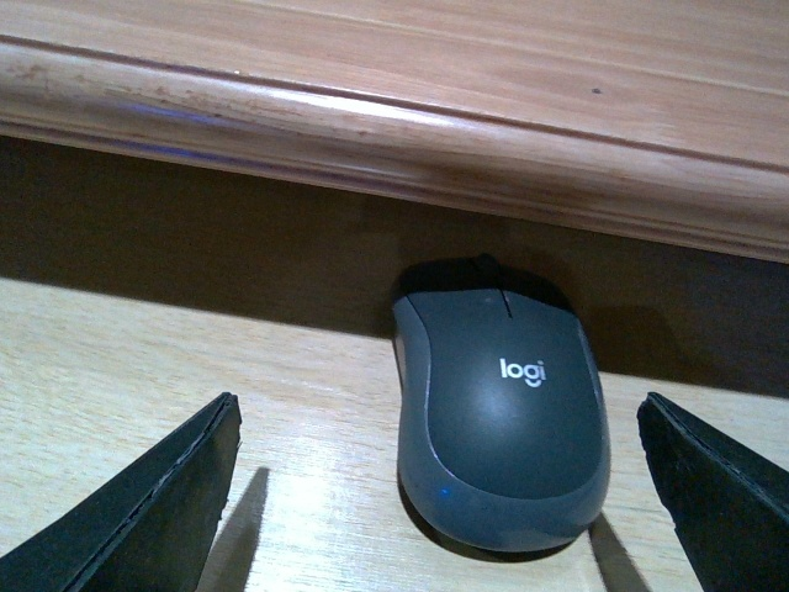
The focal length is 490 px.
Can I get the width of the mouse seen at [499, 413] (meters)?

Just about 0.053 meters.

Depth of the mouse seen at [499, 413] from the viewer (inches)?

It's roughly 4.7 inches from the lens.

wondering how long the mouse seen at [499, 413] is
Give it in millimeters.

82 millimeters or so.

